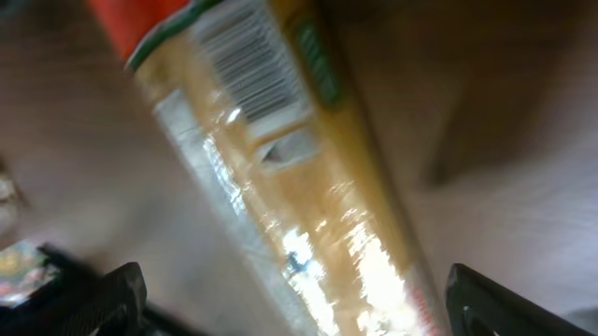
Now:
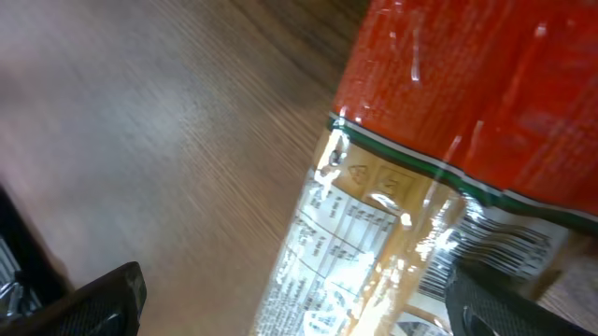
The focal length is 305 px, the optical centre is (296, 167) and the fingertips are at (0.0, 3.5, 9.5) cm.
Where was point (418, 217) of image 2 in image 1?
[185, 74]
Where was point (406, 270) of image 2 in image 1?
[222, 120]
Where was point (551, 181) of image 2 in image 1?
out of view
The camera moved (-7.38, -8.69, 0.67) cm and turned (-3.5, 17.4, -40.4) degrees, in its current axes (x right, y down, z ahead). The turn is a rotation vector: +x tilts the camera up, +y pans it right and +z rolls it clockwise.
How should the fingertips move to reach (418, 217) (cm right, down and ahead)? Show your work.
Same point in image 1: (185, 74)
Lens distortion: small
Corrected for the turn = (185, 74) rotated by (3.5, -17.4, 40.4) degrees = (183, -52)
Disparity in y = -52 - 217 = -269 px
Pixels from centre = -52 - 167 = -219 px
Depth = (focal length × move down - pixels from centre × move ahead) / disparity = (305 × (-8.69) - (-219) × 0.67) / (-269) = (-2650.45 - (-146.73)) / (-269) = -2503.72 / (-269) = 9.3 cm
Right of the camera = (x - centre x) × depth / focal length = (418 - 296) × 9.3 / 305 = 3.7 cm
Down from the camera = (y - centre y) × depth / focal length = (217 - 167) × 9.3 / 305 = 1.5 cm
From the fingertips = (right, down, depth) - fingertips = (3.7, 1.5, 9.3) - (0.0, 3.5, 9.5) = (3.7, -2.0, -0.2) cm
If I closed now, would that point be between the fingertips? no
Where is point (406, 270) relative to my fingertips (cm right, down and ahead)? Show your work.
Same point in image 1: (222, 120)
Lens distortion: small
Corrected for the turn = (222, 120) rotated by (3.5, -17.4, 40.4) degrees = (183, 21)
Disparity in y = 21 - 270 = -249 px
Pixels from centre = 21 - 167 = -146 px
Depth = (focal length × move down - pixels from centre × move ahead) / disparity = (305 × (-8.69) - (-146) × 0.67) / (-249) = (-2650.45 - (-97.82)) / (-249) = -2552.63 / (-249) = 10.3 cm
Right of the camera = (x - centre x) × depth / focal length = (406 - 296) × 10.3 / 305 = 3.7 cm
Down from the camera = (y - centre y) × depth / focal length = (270 - 167) × 10.3 / 305 = 3.5 cm
From the fingertips = (right, down, depth) - fingertips = (3.7, 3.5, 10.3) - (0.0, 3.5, 9.5) = (3.7, 0.0, 0.8) cm
If I closed now, would that point be between the fingertips? maybe
